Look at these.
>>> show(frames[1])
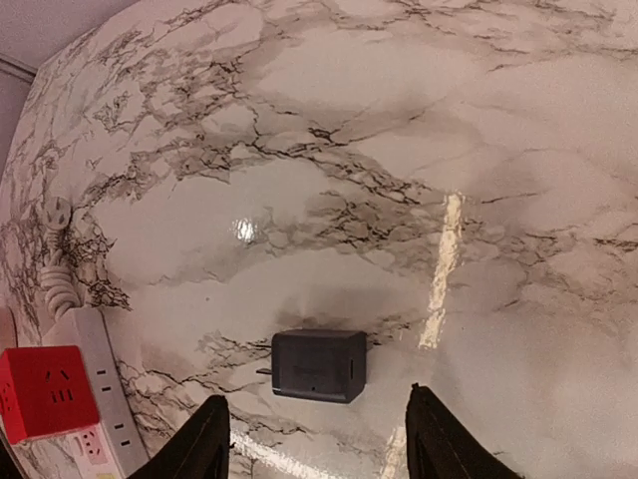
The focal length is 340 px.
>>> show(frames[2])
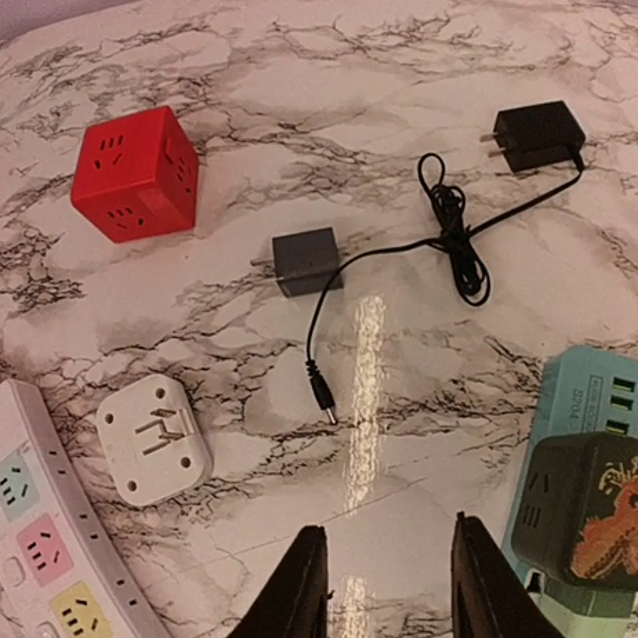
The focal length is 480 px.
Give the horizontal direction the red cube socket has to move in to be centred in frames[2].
Right
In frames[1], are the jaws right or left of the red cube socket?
Right
